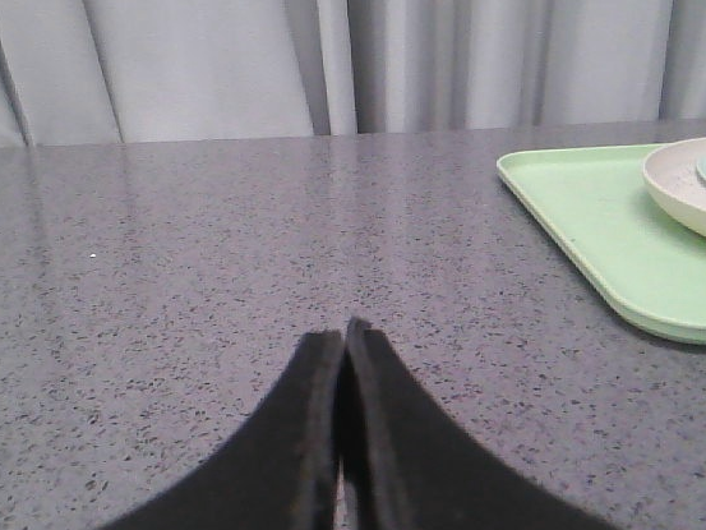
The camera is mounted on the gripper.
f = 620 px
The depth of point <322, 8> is 576 mm.
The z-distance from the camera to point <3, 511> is 208 mm.
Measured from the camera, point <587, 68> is 628 mm away.
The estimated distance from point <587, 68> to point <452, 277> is 398 mm.
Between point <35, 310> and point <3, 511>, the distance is 140 mm.
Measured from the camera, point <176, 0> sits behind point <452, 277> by 231 mm.
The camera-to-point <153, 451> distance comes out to 230 mm.
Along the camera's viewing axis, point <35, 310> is 326 mm out.
